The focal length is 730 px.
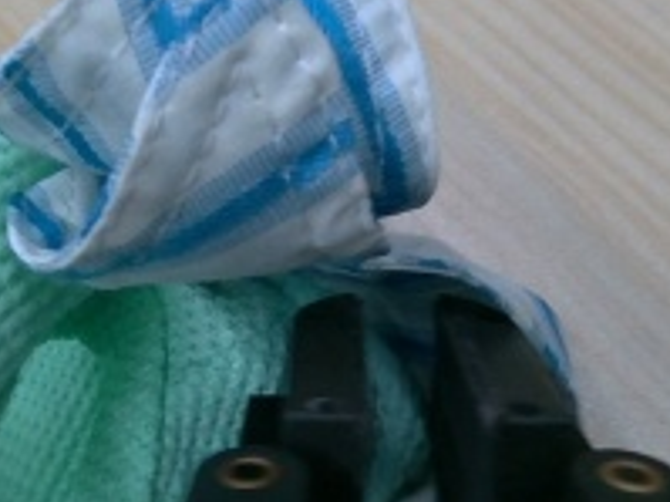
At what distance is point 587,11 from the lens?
15.1 cm

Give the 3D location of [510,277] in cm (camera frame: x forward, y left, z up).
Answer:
(12.2, -2.9, -0.5)

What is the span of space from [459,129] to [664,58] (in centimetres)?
4.2

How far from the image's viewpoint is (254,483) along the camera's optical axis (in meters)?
0.065

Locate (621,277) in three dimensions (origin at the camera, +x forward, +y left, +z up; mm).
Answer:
(122, -47, -5)

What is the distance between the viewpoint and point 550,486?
2.68 inches

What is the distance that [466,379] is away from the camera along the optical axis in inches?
3.05

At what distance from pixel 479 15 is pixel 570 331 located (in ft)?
0.235

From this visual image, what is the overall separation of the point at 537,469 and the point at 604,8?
0.114m

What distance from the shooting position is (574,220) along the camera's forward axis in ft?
0.419

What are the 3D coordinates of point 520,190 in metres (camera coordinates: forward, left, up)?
(0.132, -0.033, 0.011)

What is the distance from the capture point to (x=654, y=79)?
141 mm

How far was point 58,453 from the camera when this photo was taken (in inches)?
3.65

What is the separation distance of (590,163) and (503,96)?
0.071ft

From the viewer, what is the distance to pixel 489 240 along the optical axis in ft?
0.420

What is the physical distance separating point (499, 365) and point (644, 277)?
0.178 feet

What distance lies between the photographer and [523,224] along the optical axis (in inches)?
5.06

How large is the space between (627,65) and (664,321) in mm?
54
